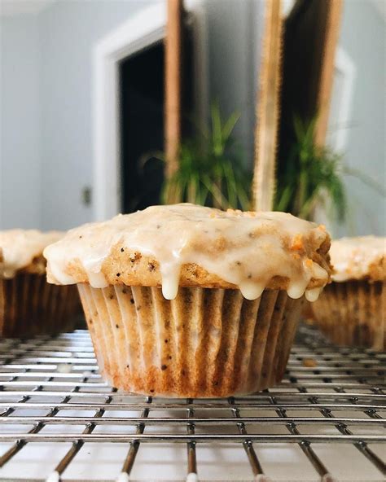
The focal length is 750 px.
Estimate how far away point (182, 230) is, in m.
0.201
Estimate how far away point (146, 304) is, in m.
0.218
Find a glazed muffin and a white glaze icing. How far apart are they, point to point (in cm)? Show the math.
Glazed muffin: pixel (193, 295), depth ≈ 21.2 cm
White glaze icing: pixel (200, 245), depth ≈ 19.8 cm
Gap across the image ≈ 1.4 cm
Depth gap = 21.2 − 19.8 = 1.4 cm
Distance = √(gap across the image² + depth gap²) = √(1.4² + 1.4²) = 2.0 cm
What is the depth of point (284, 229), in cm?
20.9
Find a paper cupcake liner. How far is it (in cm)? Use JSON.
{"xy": [190, 339], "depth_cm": 21.9}
